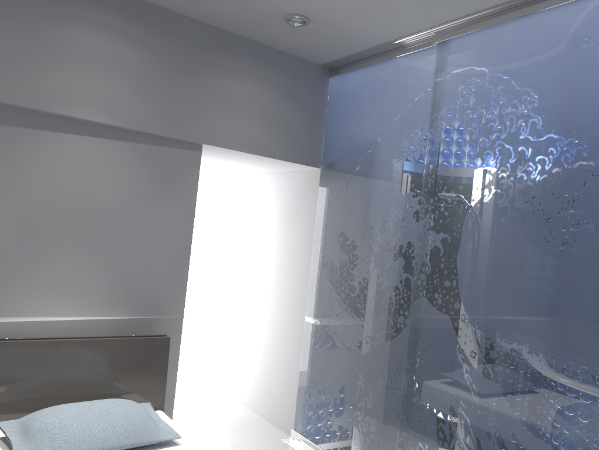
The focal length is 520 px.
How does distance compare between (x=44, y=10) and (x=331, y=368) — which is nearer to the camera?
(x=44, y=10)

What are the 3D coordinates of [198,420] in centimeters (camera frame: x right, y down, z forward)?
(-78, 150, 397)

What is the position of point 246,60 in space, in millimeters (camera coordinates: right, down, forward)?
(-351, -1088, 3440)

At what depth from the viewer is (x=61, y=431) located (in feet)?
7.33

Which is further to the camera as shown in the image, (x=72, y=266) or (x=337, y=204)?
(x=337, y=204)

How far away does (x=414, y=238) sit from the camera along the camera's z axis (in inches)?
119

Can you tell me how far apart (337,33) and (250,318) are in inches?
96.7

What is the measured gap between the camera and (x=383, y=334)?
10.3 feet

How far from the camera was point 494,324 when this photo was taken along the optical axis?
252 centimetres

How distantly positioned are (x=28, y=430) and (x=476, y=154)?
2.49m

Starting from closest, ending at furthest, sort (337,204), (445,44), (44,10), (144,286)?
1. (44,10)
2. (445,44)
3. (144,286)
4. (337,204)

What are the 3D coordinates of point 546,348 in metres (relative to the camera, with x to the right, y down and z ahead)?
(1.10, 0.55, 2.30)

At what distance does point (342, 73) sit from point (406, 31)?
741 mm

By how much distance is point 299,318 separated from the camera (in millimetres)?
3906

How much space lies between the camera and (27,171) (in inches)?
108

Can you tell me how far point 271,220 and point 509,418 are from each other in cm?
249

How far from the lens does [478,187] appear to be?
267 cm

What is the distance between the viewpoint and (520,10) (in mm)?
2567

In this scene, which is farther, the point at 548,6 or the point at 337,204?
the point at 337,204

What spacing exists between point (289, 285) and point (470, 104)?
1964mm

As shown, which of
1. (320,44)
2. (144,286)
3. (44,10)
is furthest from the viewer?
(320,44)

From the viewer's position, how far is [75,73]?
9.23ft

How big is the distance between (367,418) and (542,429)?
3.80 ft
